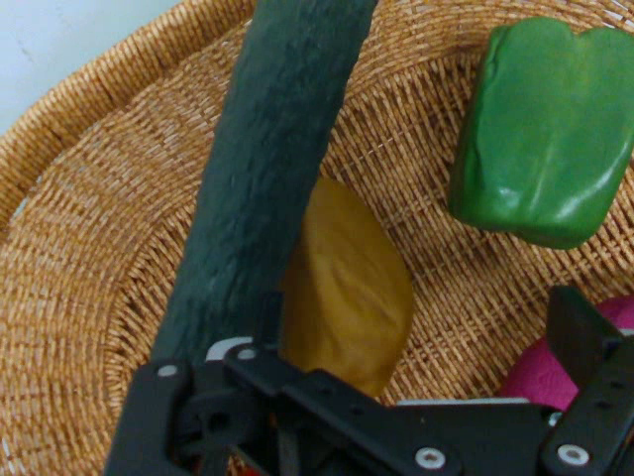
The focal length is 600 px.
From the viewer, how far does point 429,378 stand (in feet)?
0.86

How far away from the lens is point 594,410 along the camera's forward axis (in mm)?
107

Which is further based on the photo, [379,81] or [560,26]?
[379,81]

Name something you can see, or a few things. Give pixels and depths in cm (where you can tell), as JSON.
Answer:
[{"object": "propped dark green cucumber", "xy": [263, 169], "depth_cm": 19.2}, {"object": "woven wicker basket", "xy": [88, 297], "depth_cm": 28.8}, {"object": "yellow-brown potato", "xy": [348, 288]}]

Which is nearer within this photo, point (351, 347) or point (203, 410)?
point (203, 410)

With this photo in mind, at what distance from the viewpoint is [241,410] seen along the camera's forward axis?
0.431ft

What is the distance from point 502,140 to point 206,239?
112 millimetres

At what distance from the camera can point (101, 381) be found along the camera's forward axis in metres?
0.28

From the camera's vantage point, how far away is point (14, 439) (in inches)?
10.26

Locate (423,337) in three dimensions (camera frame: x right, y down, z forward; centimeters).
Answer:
(4.7, 4.5, 26.6)

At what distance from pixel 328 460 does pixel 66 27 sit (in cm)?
39.2

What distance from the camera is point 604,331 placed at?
15.1 centimetres

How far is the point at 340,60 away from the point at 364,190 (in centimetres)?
8.9

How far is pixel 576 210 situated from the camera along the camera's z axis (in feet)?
0.71

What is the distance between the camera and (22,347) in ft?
0.89

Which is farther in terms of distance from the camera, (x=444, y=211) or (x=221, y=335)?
(x=444, y=211)

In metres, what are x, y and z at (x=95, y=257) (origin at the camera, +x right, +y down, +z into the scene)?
(-0.106, 0.010, 0.288)

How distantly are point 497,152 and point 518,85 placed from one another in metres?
0.03
